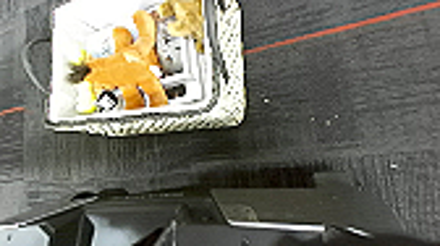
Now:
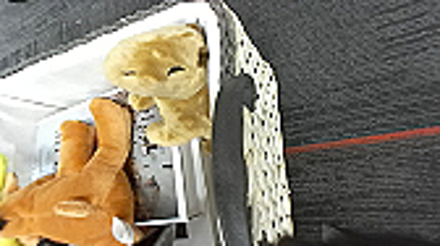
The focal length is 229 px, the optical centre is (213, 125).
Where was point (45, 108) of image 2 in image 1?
[90, 29]
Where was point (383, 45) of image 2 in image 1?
out of view
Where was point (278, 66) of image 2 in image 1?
[242, 3]
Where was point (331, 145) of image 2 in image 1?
[267, 45]
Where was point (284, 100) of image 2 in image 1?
[244, 23]
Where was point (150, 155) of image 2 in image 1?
[167, 44]
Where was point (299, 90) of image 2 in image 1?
[253, 16]
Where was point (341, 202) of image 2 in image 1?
[271, 75]
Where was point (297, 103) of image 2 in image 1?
[251, 24]
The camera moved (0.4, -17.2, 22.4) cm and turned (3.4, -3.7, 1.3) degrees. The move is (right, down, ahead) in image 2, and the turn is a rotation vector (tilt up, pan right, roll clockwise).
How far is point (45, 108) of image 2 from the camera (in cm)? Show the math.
In image 1: (90, 29)
Lens distortion: small
Corrected for the turn = (90, 29) rotated by (-3.4, 3.7, -1.3) degrees = (109, 50)
Parallax in x = 109 - 45 = 64 px
Pixels from centre = 109 - 213 = -104 px
Depth = (focal length * move right - pixels from centre * move ahead) / parallax = (229 * 0.4 - (-104) * 22.4) / 64 = (91.6 - (-2329.6)) / 64 = 2421.2 / 64 = 37.8 cm
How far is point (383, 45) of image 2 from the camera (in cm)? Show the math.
In image 1: out of view, so can't triangulate
Depth ≈ 26.5 cm
